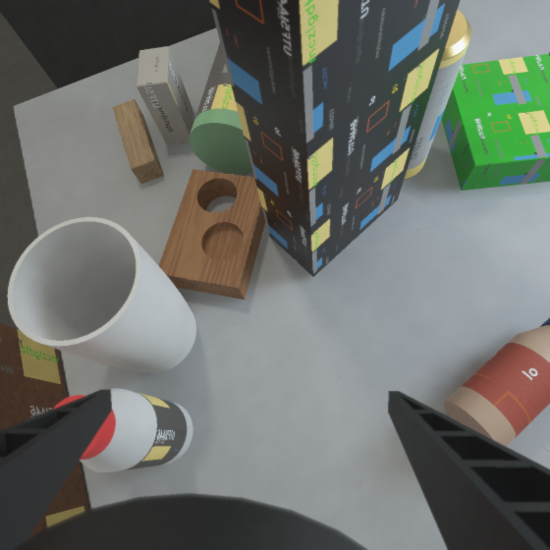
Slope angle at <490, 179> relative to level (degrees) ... 90
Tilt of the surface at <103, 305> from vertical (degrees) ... 4
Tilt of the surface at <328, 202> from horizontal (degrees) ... 90
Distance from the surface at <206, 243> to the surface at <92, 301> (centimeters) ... 10.1
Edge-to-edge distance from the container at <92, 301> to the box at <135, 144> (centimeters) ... 11.8
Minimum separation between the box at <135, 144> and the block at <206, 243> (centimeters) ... 4.1
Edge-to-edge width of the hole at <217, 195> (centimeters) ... 3.5
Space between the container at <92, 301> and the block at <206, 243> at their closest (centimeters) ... 0.7
